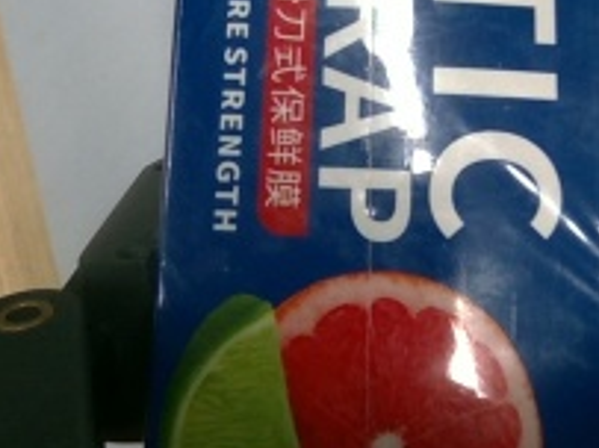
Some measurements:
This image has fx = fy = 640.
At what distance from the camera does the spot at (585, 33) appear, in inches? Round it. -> ~3 in
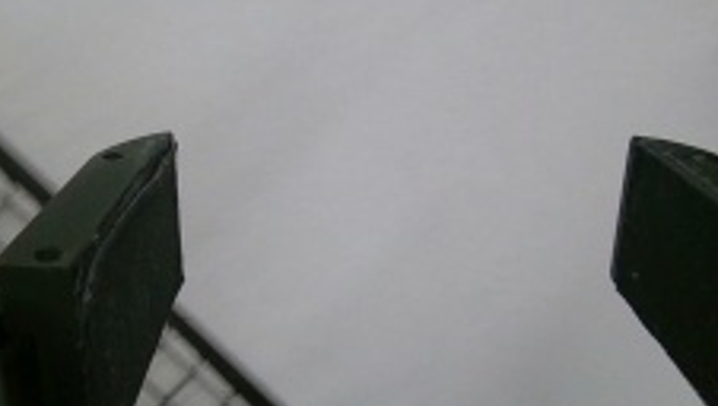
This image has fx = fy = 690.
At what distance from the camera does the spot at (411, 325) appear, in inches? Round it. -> ~9 in
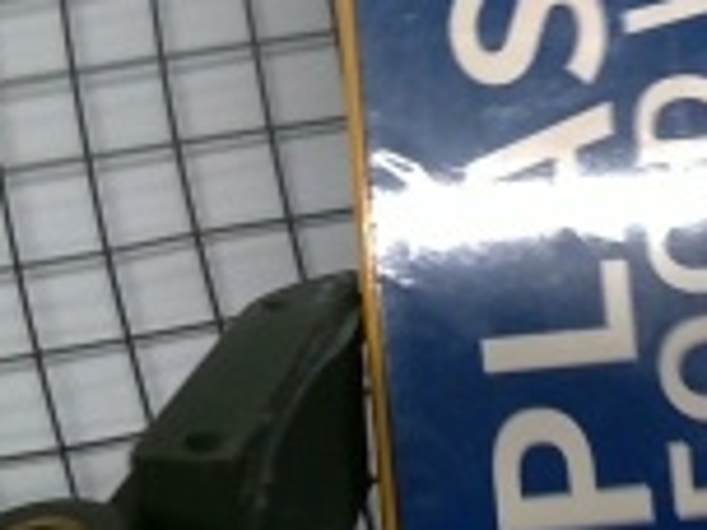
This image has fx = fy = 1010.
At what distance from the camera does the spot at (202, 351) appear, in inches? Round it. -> ~6 in
